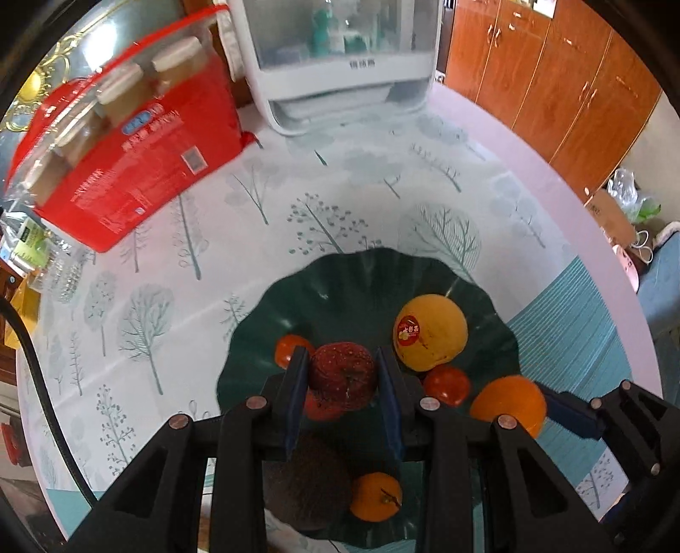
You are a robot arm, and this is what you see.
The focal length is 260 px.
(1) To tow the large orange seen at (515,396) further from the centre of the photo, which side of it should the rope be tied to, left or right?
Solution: Right.
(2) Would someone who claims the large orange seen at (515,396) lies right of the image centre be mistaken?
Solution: No.
